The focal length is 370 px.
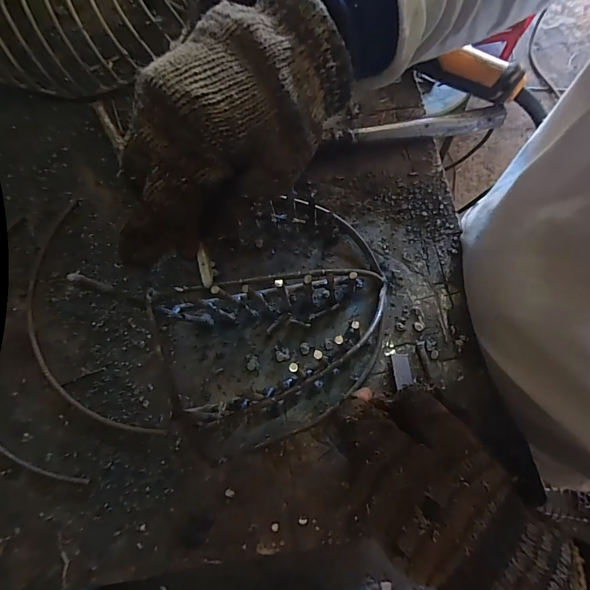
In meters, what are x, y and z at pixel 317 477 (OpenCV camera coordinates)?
(0.019, 0.155, 0.311)

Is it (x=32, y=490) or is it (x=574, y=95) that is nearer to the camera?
(x=574, y=95)

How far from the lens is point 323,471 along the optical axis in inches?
12.27

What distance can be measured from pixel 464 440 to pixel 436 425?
0.063 feet

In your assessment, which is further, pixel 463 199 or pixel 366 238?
pixel 463 199

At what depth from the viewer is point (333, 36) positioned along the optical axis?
0.180 meters

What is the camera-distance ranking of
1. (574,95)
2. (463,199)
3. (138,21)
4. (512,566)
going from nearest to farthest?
(512,566)
(574,95)
(138,21)
(463,199)

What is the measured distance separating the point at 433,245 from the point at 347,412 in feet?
0.612

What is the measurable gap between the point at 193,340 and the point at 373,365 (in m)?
0.169

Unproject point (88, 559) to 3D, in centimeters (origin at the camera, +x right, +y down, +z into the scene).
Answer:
(-17.3, 22.1, 30.5)

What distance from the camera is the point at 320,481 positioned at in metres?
0.310

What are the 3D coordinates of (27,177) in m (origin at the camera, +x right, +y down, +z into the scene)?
(-0.279, -0.123, 0.381)

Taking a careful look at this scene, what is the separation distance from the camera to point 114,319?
35.0 centimetres

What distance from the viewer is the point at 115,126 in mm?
390

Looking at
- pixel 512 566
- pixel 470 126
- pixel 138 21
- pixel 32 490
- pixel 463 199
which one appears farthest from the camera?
pixel 463 199

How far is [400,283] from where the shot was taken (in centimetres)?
34.7

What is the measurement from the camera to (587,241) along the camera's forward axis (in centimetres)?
20.1

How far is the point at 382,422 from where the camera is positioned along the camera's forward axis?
0.257 m

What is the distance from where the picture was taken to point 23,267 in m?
0.363

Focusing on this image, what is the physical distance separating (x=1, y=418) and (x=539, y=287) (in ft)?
1.469

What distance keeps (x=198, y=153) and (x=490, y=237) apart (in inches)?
8.86

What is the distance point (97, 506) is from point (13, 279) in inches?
9.02

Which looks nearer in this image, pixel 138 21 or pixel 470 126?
pixel 470 126
